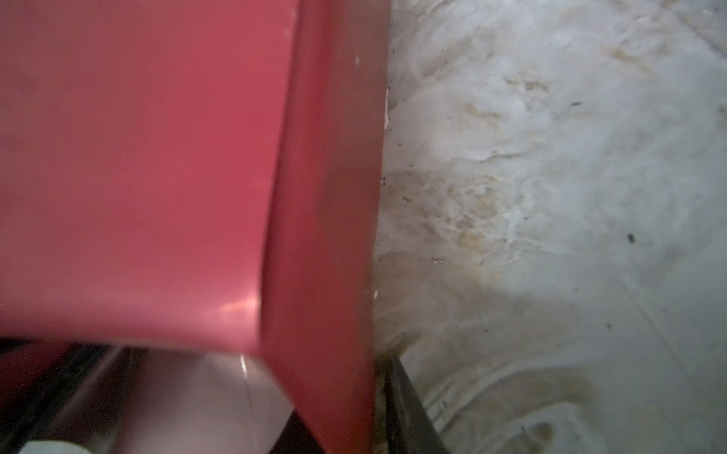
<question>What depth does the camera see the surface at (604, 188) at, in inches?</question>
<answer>3.6 in.</answer>
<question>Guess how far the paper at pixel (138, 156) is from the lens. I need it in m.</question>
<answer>0.042 m.</answer>
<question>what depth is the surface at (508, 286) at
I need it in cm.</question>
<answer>9.3 cm.</answer>
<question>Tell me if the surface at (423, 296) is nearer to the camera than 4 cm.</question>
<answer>No.</answer>
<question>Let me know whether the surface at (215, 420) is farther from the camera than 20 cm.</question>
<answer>No.</answer>
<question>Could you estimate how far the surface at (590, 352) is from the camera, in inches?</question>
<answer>3.3 in.</answer>
